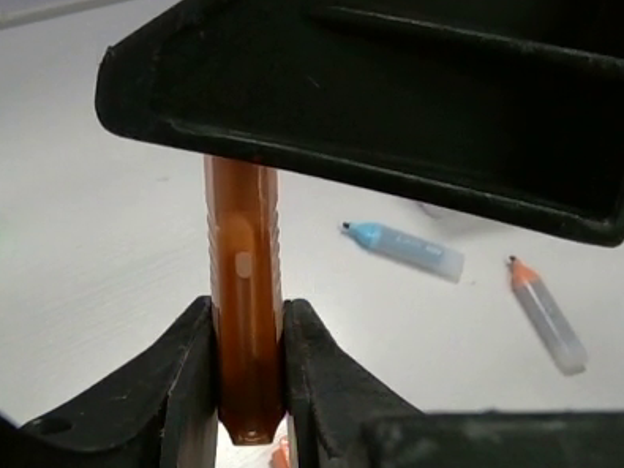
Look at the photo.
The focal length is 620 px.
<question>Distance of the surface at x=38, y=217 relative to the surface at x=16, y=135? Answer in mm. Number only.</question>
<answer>92</answer>
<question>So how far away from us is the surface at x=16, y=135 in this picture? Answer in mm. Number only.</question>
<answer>506</answer>
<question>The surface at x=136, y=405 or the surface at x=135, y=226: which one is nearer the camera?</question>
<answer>surface at x=136, y=405</answer>
